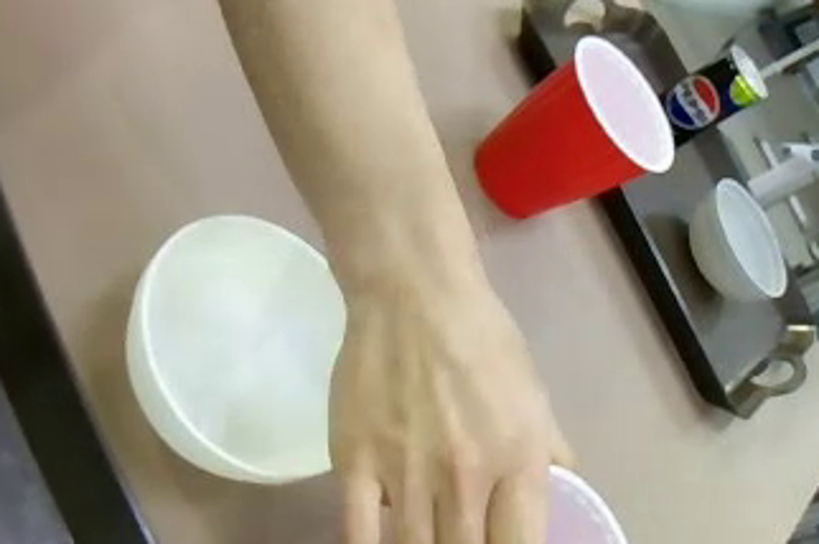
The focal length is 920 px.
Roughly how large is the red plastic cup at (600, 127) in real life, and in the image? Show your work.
Physical size: about 12.6 cm
Endpoints: (514, 214), (647, 81)
Size in pixels = sqrt((647 - 514)^2 + (214 - 81)^2) = 188 px
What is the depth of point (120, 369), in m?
0.352
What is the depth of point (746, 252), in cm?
77.9
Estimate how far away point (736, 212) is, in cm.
78.2
